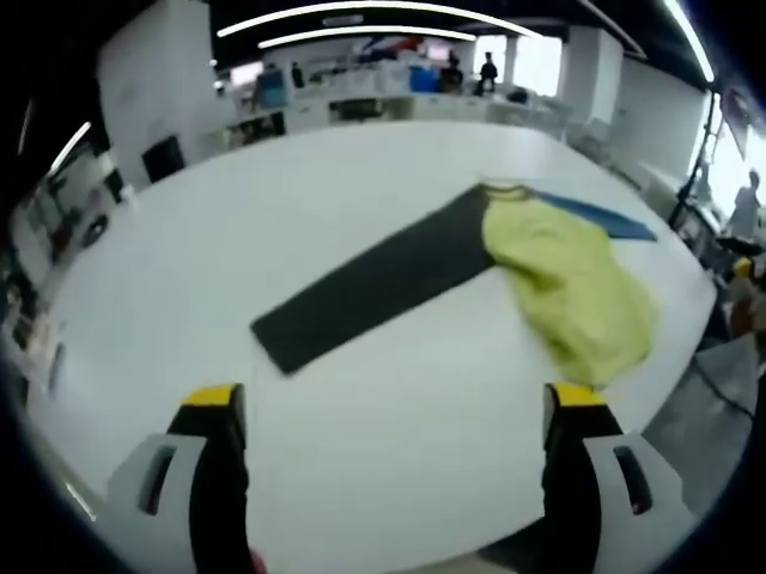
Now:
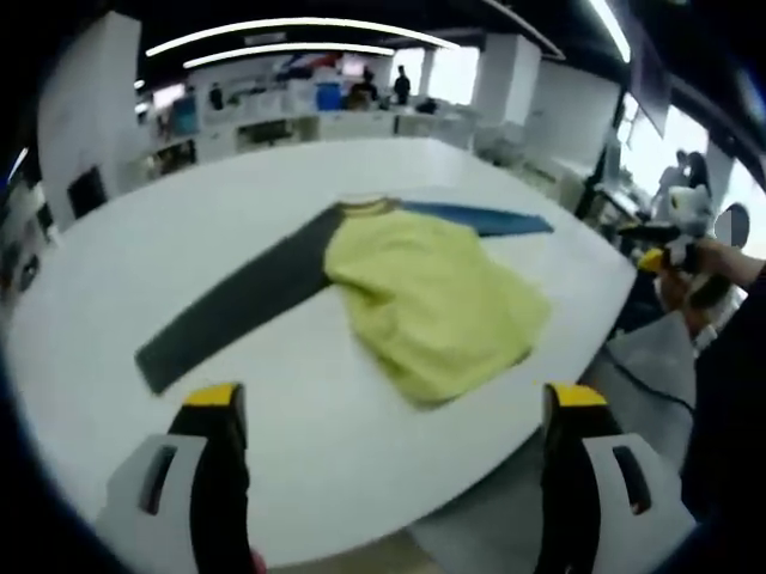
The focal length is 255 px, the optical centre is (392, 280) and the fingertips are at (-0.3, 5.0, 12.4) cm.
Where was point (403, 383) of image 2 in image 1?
[569, 368]
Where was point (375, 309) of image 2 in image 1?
[545, 294]
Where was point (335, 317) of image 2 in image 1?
[503, 299]
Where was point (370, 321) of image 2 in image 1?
[541, 305]
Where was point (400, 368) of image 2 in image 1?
[571, 354]
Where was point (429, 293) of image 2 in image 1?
[580, 285]
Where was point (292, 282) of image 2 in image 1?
[452, 260]
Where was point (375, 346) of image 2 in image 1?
[549, 330]
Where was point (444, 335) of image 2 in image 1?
[596, 327]
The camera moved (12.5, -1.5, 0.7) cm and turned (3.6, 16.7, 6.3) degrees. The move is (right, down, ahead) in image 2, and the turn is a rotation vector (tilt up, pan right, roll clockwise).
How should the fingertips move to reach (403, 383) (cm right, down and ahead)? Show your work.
Same point in image 1: (569, 368)
Lens distortion: too large to triangulate
Depth by eye ≈ 26.0 cm
Right of the camera ≈ 1.2 cm
Down from the camera ≈ 11.2 cm
From the fingertips = (right, down, depth) - fingertips = (1.2, 11.2, 26.0) - (-0.3, 5.0, 12.4) = (1.5, 6.2, 13.6) cm
Between the fingers? no
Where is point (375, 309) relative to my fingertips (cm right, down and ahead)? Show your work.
Same point in image 1: (545, 294)
Lens distortion: too large to triangulate
Depth by eye ≈ 31.1 cm
Right of the camera = (x - centre x) · depth / focal length = (375 - 392) · 31.1 / 255 = -2.1 cm
Down from the camera = (y - centre y) · depth / focal length = (309 - 280) · 31.1 / 255 = 3.5 cm
From the fingertips = (right, down, depth) - fingertips = (-2.1, 3.5, 31.1) - (-0.3, 5.0, 12.4) = (-1.8, -1.5, 18.7) cm
Between the fingers? no
